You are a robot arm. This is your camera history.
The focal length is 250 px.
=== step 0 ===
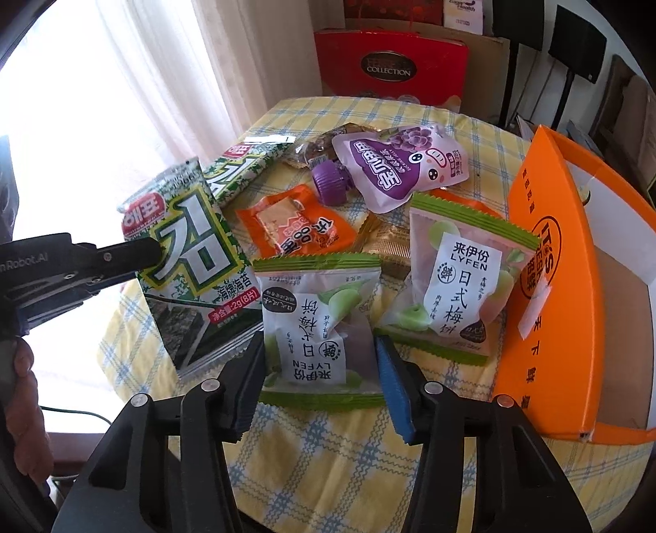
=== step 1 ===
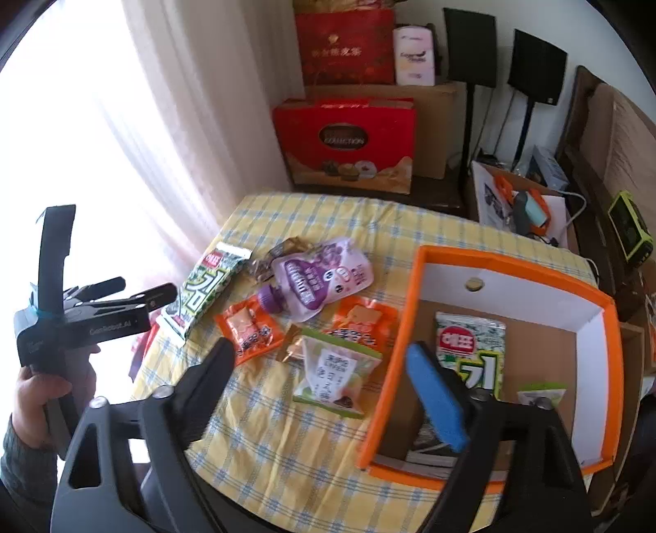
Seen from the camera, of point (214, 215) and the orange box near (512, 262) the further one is point (214, 215).
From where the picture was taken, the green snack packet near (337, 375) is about 7.2 inches away.
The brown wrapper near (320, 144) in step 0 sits 7.5 inches from the camera.
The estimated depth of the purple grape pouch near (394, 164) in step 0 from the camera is 6.7 inches.
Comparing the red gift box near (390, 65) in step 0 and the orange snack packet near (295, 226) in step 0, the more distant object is the red gift box.
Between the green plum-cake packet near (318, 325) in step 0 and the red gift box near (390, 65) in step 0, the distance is 21.3 inches.
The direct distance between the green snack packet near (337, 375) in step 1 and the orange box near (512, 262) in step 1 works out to 7.2 inches.
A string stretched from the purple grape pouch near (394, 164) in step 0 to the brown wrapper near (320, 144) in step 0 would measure 2.5 inches.
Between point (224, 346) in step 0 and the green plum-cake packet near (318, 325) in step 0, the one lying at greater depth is point (224, 346) in step 0.
